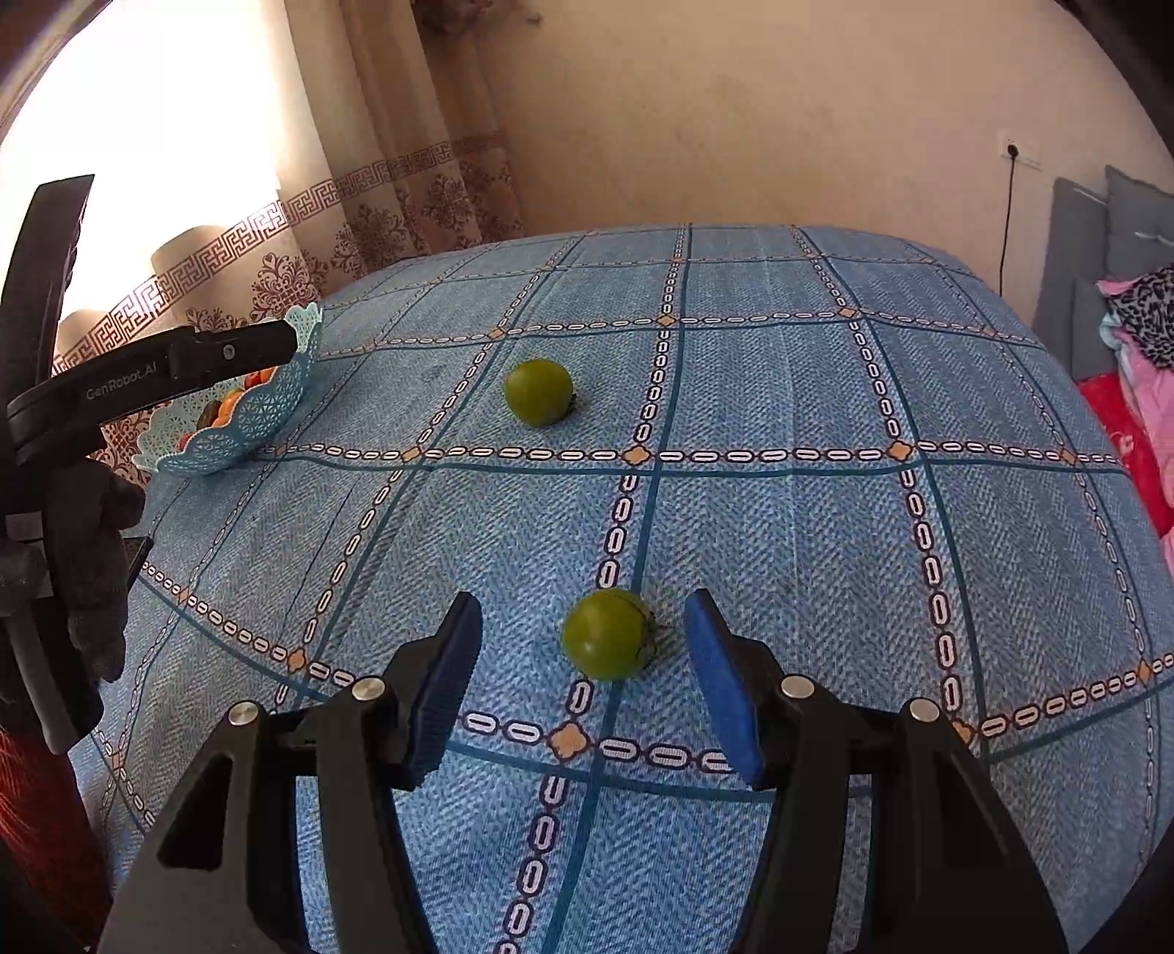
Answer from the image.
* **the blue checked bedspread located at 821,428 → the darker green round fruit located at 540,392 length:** 141 mm
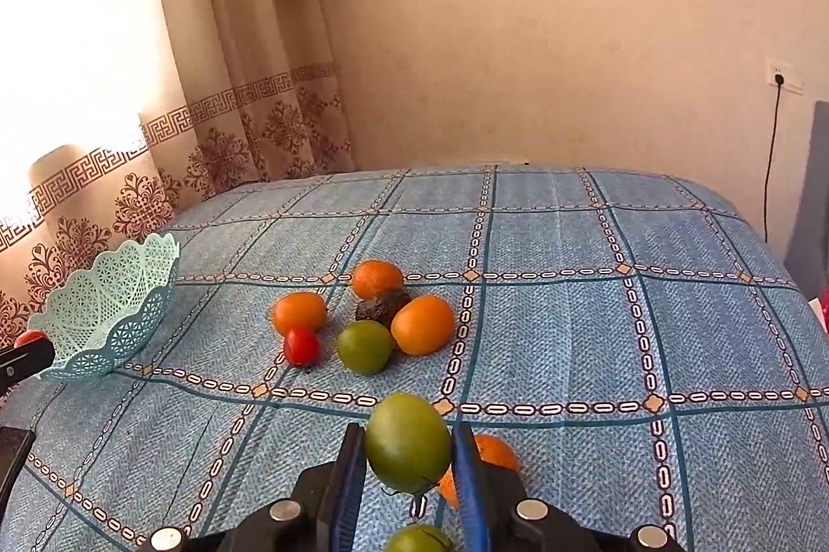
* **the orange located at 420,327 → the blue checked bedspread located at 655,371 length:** 155 mm
